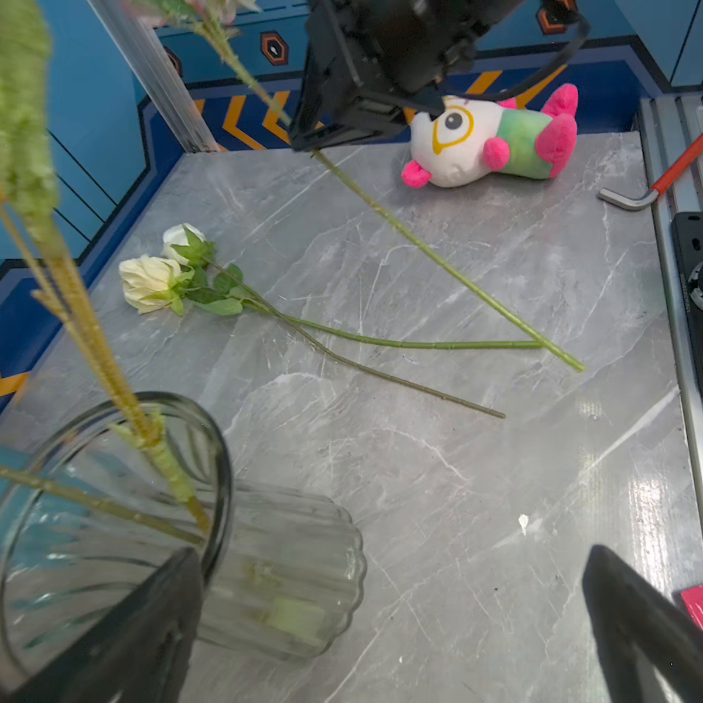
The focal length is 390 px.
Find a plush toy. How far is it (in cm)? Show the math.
Pixel: (484, 137)
Endpoints: (411, 144), (576, 129)
Apparent span = sqrt((576 - 411)^2 + (144 - 129)^2) = 166 px
Real span: about 18.3 cm
Distance from the camera = focal length * real span / apparent span = 390 * 18.3 / 166 = 43.0 cm
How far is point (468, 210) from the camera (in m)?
0.488
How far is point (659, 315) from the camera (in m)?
0.374
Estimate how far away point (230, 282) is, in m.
0.493
